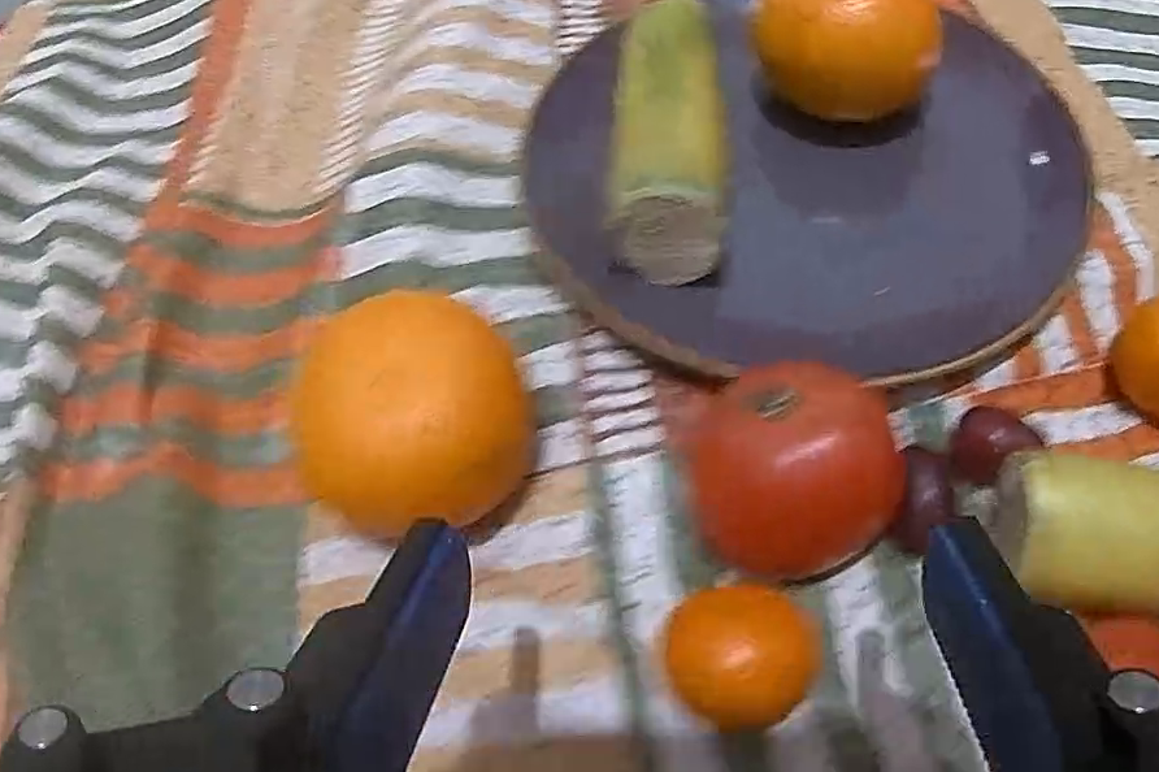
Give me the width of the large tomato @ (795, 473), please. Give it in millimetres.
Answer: 46 millimetres
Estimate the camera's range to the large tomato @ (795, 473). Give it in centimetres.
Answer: 16.6 centimetres
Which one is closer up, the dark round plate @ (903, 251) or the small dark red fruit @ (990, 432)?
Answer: the small dark red fruit
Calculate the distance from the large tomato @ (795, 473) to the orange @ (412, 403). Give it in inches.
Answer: 3.4 inches
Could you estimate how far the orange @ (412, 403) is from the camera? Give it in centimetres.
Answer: 17.3 centimetres
